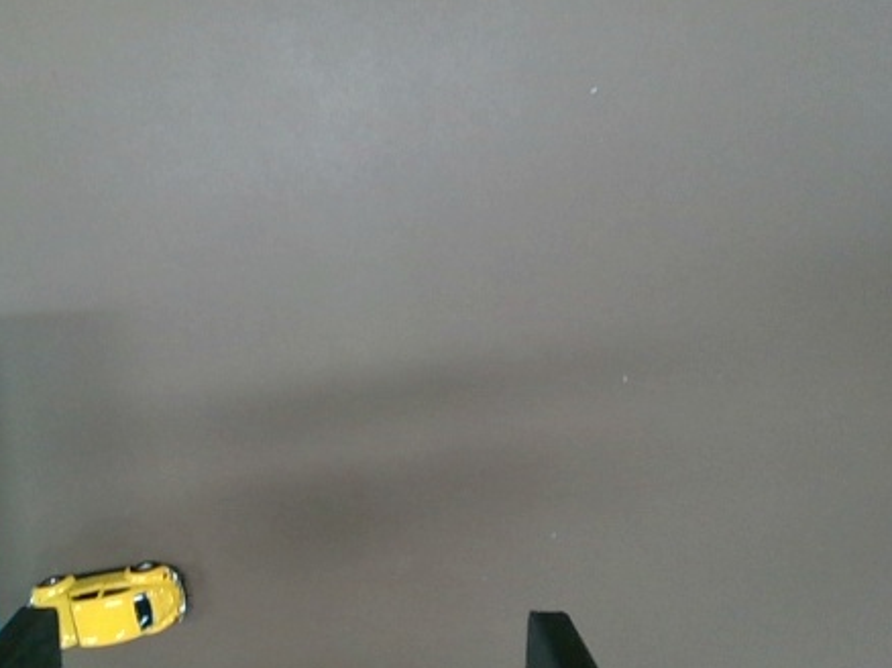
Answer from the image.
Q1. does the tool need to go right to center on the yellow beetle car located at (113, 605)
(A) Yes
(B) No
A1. B

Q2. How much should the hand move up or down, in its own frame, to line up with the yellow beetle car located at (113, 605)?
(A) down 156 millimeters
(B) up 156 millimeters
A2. A

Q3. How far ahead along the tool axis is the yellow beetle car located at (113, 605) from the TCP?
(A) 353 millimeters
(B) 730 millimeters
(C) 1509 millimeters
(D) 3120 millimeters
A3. A

